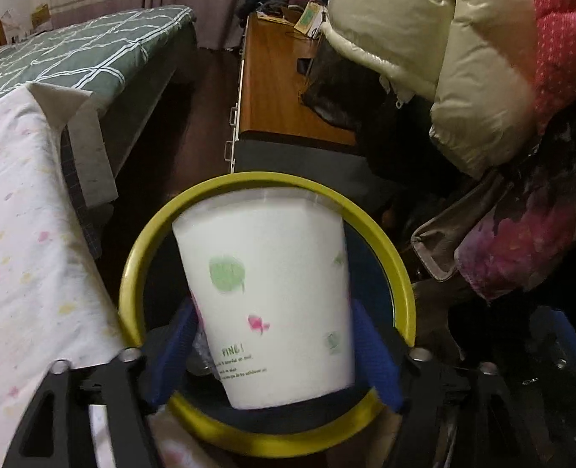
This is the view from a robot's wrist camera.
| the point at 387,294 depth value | 9 inches. |
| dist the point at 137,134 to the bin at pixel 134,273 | 40 inches. |
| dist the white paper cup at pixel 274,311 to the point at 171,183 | 48 inches. |
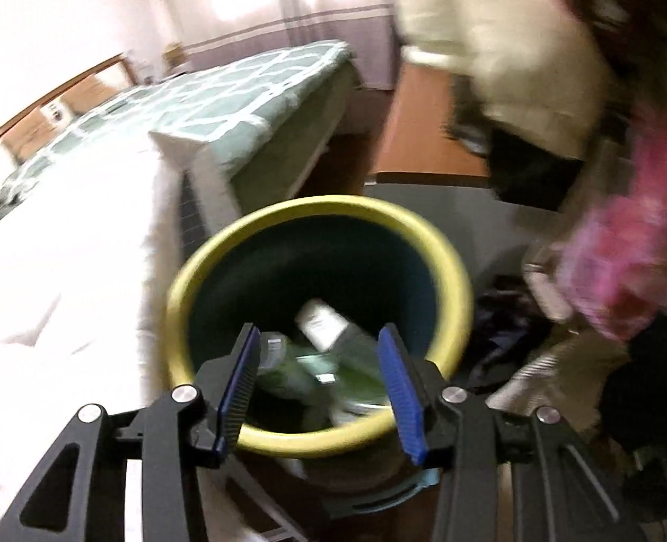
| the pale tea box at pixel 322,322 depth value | 13 inches. |
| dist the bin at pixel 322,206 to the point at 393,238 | 3 inches. |
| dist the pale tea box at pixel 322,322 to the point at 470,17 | 12 inches. |
